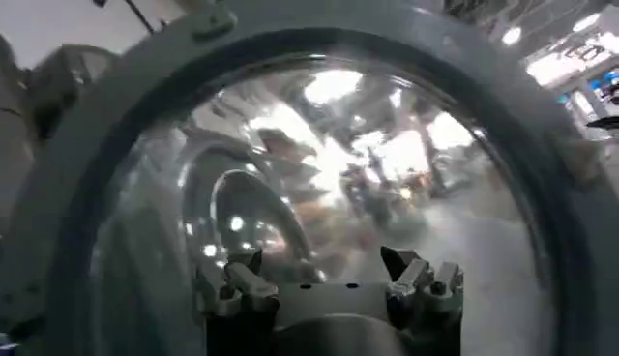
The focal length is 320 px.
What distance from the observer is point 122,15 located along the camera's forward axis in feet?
6.71

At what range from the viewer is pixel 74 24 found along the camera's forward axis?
161.1cm

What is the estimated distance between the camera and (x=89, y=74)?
477 mm

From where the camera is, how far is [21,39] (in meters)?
1.29

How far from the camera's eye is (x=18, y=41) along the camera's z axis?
4.190 feet

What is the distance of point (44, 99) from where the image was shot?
0.45 metres
